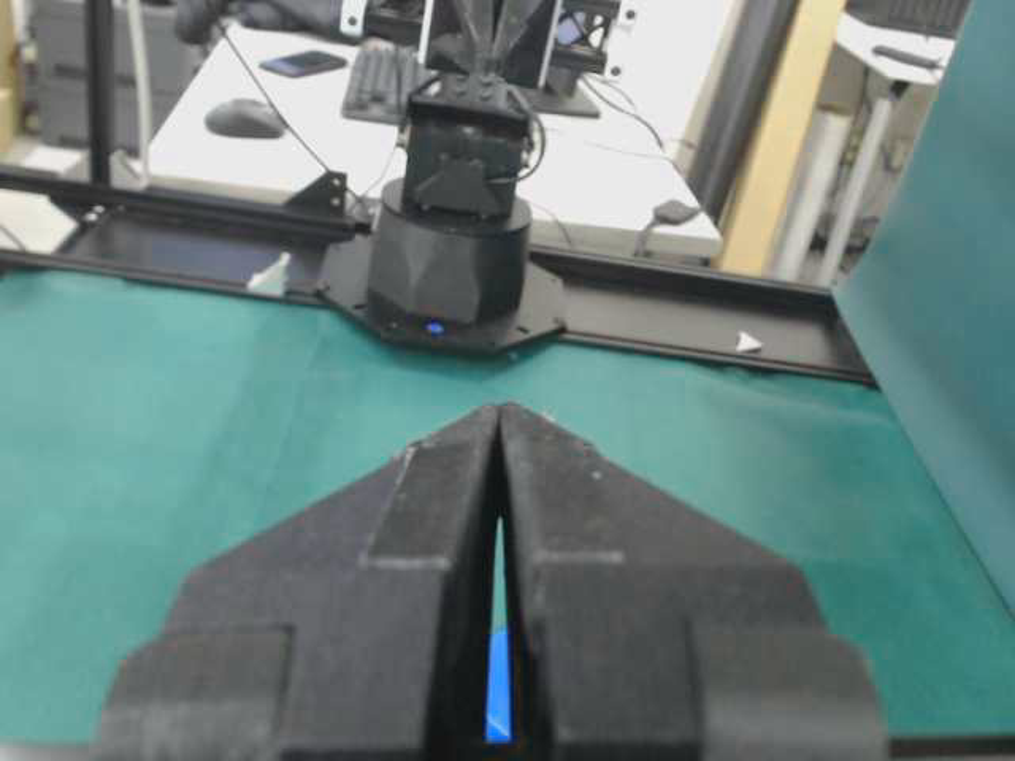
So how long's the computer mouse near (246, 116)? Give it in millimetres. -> 79 millimetres or so.
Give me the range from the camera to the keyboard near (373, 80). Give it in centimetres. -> Looks like 137.9 centimetres.
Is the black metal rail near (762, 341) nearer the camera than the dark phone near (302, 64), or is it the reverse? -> The black metal rail is nearer.
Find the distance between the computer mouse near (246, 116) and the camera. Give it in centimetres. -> Around 111.4 centimetres.
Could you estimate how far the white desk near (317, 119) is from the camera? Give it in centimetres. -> The depth is 120.5 centimetres.
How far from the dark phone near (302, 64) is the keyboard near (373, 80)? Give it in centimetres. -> Around 10.6 centimetres.
